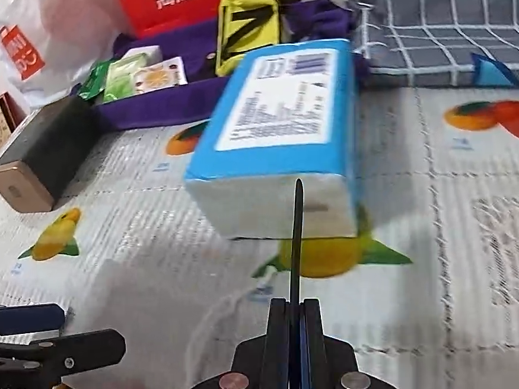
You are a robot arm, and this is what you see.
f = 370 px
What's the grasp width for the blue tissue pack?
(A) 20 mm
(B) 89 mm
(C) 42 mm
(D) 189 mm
(B)
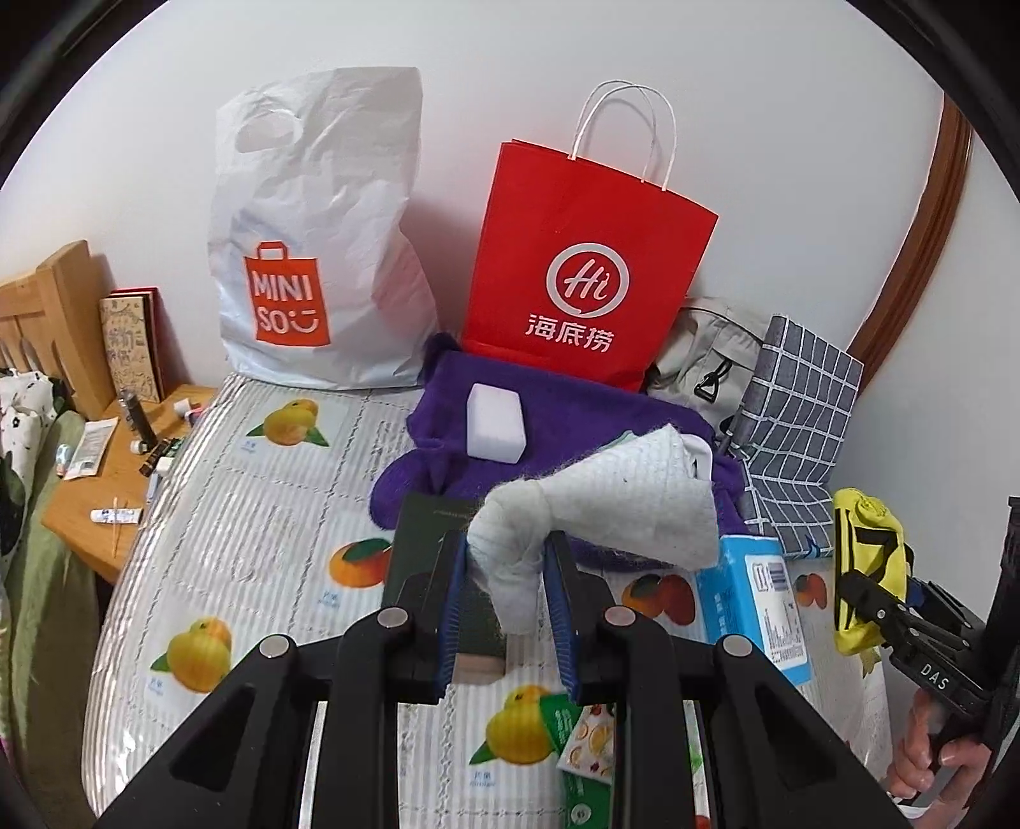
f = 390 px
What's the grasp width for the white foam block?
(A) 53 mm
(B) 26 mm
(A)
